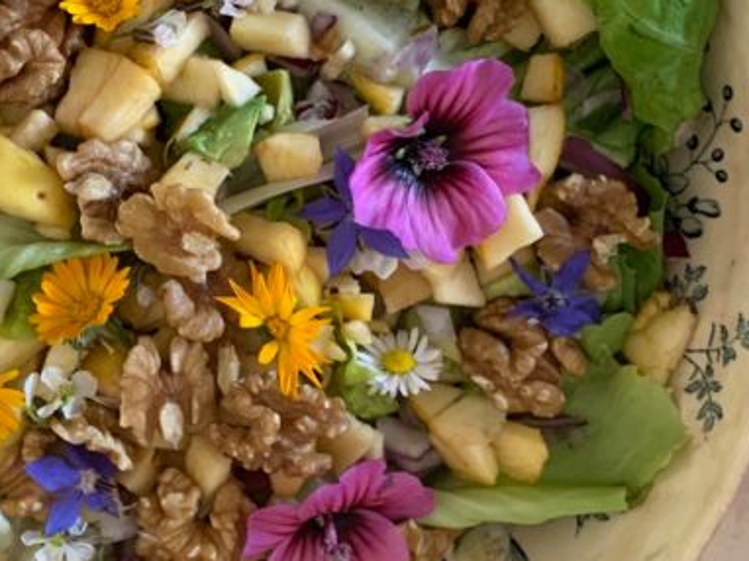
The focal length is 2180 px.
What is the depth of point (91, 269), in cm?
45.2
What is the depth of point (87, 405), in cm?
46.1
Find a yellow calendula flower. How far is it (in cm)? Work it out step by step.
Pixel: (283, 326)
Opposite edges: (251, 265), (318, 385)
Size in pixels = √((318 − 251)² + (385 − 265)²) = 137 px
Physical size ≈ 2.8 cm
Depth = focal length × physical size ÷ size in pixels = 2180 × 2.8 ÷ 137 = 44.6 cm
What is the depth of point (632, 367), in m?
0.461
